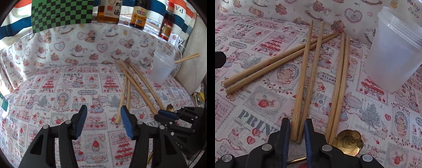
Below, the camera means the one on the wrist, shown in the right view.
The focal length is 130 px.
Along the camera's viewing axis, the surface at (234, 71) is 15.8 centimetres out.
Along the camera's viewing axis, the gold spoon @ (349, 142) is 11.3 centimetres out.
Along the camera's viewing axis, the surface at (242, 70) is 15.2 centimetres out.
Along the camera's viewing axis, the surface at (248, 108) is 12.9 centimetres out.
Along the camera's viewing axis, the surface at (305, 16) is 25.7 centimetres out.
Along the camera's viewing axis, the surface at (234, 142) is 10.1 centimetres out.
